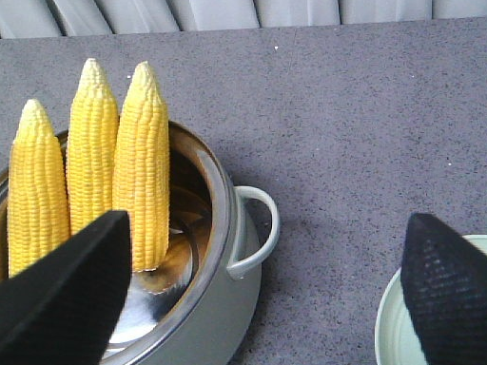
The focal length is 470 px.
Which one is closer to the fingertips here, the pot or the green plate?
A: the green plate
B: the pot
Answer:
B
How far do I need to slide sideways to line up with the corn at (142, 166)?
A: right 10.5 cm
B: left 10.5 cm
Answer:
B
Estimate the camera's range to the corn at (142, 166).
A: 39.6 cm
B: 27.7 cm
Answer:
A
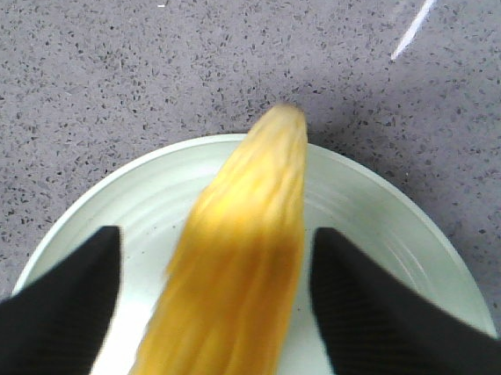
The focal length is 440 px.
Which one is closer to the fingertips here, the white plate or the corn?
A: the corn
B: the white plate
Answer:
A
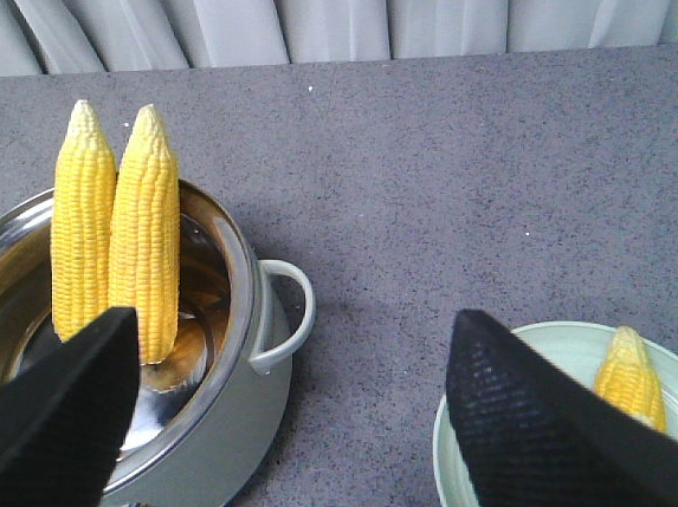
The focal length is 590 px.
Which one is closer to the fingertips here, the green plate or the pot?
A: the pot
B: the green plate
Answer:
A
